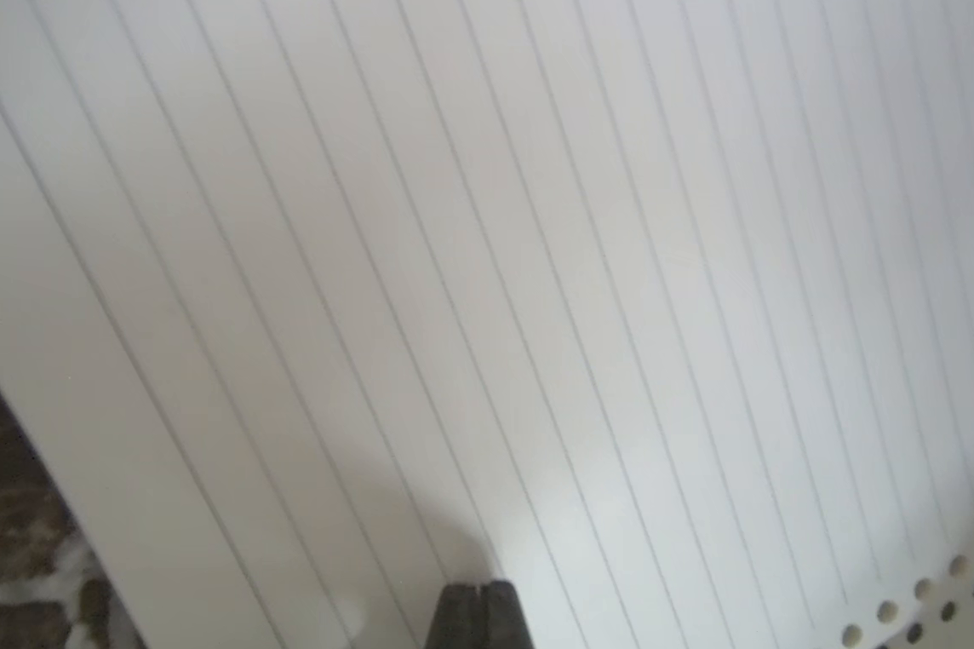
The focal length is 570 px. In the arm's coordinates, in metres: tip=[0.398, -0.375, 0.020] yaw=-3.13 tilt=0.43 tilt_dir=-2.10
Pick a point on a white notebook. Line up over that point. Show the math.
White notebook: pixel (619, 193)
Spot straight below the gripper: (467, 594)
Offset right in the image ≈ 0.025 m
Offset up in the image ≈ 0.065 m
Image right, in the arm's axes = (cos(yaw), sin(yaw)) = (cos(-3.13), sin(-3.13)) = (-1.000, -0.012)
Image up, in the arm's axes = (-sin(yaw), cos(yaw)) = (0.012, -1.000)
Move = offset right × image right + offset up × image up = 0.025 × (-1.000, -0.012) + 0.065 × (0.012, -1.000) = (-0.024, -0.065) m
Goal = tip + move = (0.398, -0.375) + (-0.024, -0.065) = (0.374, -0.440) m
Length of the move = √((-0.024)² + (-0.065)²) = 0.069 m
Lined up already (within 0.02 m)? 0.069 ≥ 0.02, so no
